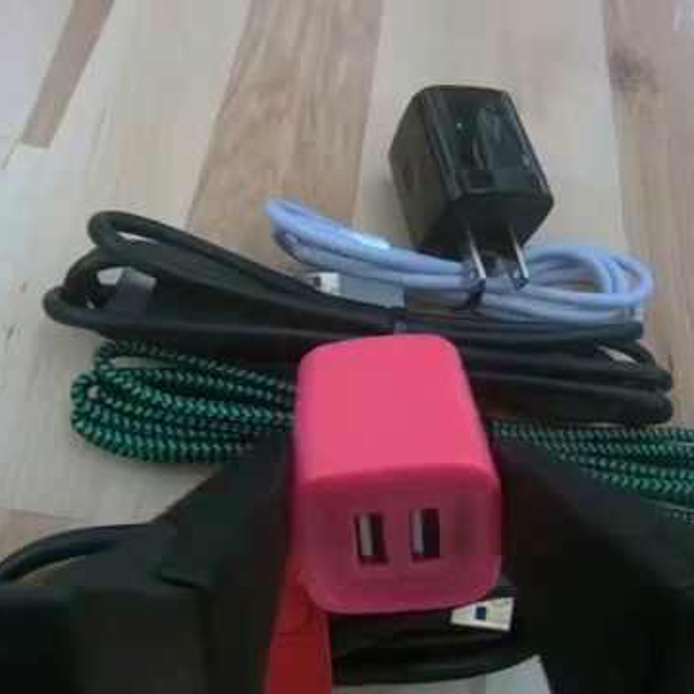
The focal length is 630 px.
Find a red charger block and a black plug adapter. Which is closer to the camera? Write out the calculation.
Red charger block: at (394, 469), depth ≈ 9.3 cm
Black plug adapter: at (471, 162), depth ≈ 16.1 cm
Comparison: 9.3 < 16.1
Answer: red charger block
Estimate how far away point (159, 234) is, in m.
0.15
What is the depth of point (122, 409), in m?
0.14
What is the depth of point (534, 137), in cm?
21.4
